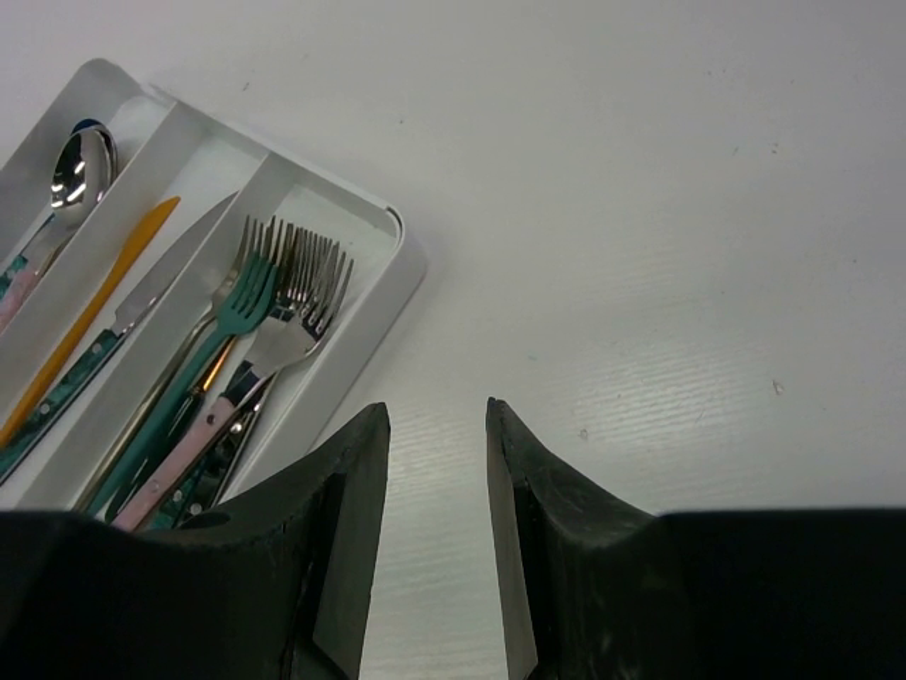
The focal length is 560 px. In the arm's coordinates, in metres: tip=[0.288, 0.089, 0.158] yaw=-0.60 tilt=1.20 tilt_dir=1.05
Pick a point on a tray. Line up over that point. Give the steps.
Tray: at (177, 152)
Where the gripper would land: (508, 467)
Error right in the image ≈ -0.196 m
Error up in the image ≈ 0.198 m
Image right, in the arm's axes = (cos(yaw), sin(yaw)) = (cos(-0.60), sin(-0.60)) = (0.825, -0.565)
Image up, in the arm's axes = (-sin(yaw), cos(yaw)) = (0.565, 0.825)
Move = error right × image right + error up × image up = -0.196 × (0.825, -0.565) + 0.198 × (0.565, 0.825) = (-0.050, 0.274) m
Goal = tip + move = (0.288, 0.089) + (-0.050, 0.274) = (0.238, 0.363) m
Distance to move = √((-0.050)² + 0.274²) = 0.279 m
Lined up already (within 0.02 m)? 0.279 ≥ 0.02, so no
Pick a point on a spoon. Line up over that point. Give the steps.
Spoon: at (82, 176)
Where the gripper would land: (508, 467)
Error right in the image ≈ -0.250 m
Error up in the image ≈ 0.180 m
Image right, in the arm's axes = (cos(yaw), sin(yaw)) = (cos(-0.60), sin(-0.60)) = (0.825, -0.565)
Image up, in the arm's axes = (-sin(yaw), cos(yaw)) = (0.565, 0.825)
Move = error right × image right + error up × image up = -0.250 × (0.825, -0.565) + 0.180 × (0.565, 0.825) = (-0.105, 0.290) m
Goal = tip + move = (0.288, 0.089) + (-0.105, 0.290) = (0.183, 0.379) m
Distance to move = √((-0.105)² + 0.290²) = 0.308 m
Lined up already (within 0.02 m)? 0.308 ≥ 0.02, so no
